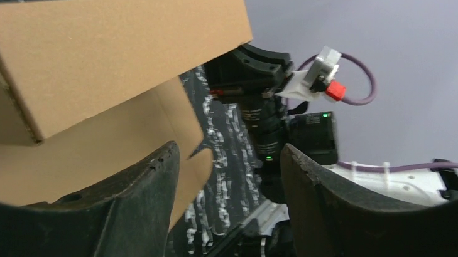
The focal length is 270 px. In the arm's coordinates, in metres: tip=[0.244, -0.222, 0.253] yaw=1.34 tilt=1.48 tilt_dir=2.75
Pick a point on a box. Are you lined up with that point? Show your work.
Box: pixel (81, 103)
Going straight down, the gripper lands at: (14, 192)
Error right in the picture ~ -0.052 m, after correcting for the viewing angle (in raw pixels, the point is right of the landing spot)
Error up in the picture ~ 0.017 m
Picture right, in the arm's axes = (cos(yaw), sin(yaw)) = (cos(1.34), sin(1.34)) = (0.229, 0.973)
Picture up, in the arm's axes = (-sin(yaw), cos(yaw)) = (-0.973, 0.229)
Move = error right * picture right + error up * picture up = -0.052 * (0.229, 0.973) + 0.017 * (-0.973, 0.229) = (-0.028, -0.047) m
Target = tip + move = (0.244, -0.222) + (-0.028, -0.047) = (0.216, -0.269) m
Distance to move = sqrt((-0.028)**2 + (-0.047)**2) = 0.055 m
Lined up (within 0.02 m)? 0.055 >= 0.02, so no
